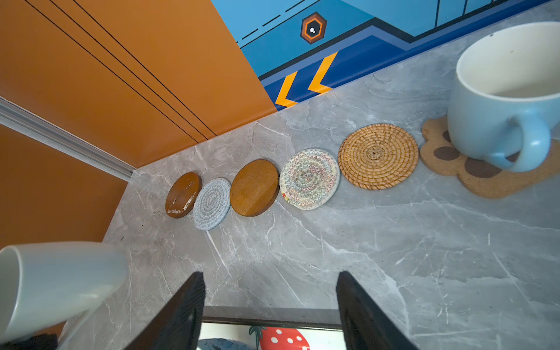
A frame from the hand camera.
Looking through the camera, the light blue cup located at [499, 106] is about 157 millimetres away.
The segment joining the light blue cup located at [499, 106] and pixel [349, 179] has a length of 167 millimetres.
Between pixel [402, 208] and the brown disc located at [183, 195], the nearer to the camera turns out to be pixel [402, 208].
